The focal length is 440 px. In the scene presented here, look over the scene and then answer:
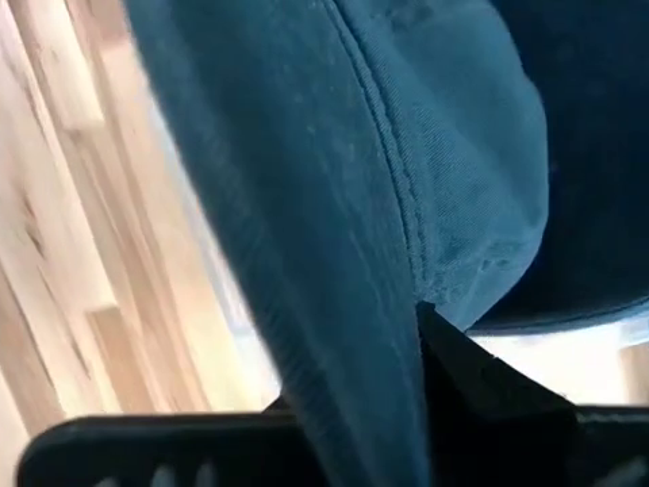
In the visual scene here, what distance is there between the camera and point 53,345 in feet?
1.289

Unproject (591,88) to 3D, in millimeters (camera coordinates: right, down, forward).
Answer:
(94, -55, 147)

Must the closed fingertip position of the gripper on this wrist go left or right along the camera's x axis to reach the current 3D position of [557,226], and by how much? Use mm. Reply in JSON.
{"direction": "right", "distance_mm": 68}

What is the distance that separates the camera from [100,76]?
350 millimetres

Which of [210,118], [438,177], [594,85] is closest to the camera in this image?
[210,118]

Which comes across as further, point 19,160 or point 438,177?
point 19,160

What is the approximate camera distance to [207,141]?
0.062 meters

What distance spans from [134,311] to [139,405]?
3.28 inches

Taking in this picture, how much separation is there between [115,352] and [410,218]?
1.166 feet

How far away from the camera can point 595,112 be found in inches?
5.83

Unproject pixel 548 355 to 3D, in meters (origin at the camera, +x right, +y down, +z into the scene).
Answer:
(0.163, 0.081, 0.308)

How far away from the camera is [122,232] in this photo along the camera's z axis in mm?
366

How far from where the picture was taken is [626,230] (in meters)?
0.140

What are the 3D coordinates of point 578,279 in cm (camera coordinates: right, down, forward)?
(8.7, 1.2, 14.4)

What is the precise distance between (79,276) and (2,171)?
10.6 cm

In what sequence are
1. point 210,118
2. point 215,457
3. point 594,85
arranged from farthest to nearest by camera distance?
point 594,85
point 210,118
point 215,457

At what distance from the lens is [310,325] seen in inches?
2.53

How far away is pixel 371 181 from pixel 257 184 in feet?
0.105

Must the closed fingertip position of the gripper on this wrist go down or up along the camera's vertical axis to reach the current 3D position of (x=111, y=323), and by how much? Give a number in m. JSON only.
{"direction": "down", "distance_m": 0.049}

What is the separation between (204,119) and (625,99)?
0.477 ft

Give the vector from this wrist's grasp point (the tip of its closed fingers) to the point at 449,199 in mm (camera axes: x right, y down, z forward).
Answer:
(15, -30, 6)

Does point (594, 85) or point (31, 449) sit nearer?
point (31, 449)

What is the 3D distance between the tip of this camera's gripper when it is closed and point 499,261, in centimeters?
4.3

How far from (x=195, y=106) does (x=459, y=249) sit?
7.9 cm

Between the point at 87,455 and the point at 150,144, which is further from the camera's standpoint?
the point at 150,144

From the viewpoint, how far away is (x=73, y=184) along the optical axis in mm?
368

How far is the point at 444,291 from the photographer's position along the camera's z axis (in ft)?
0.377
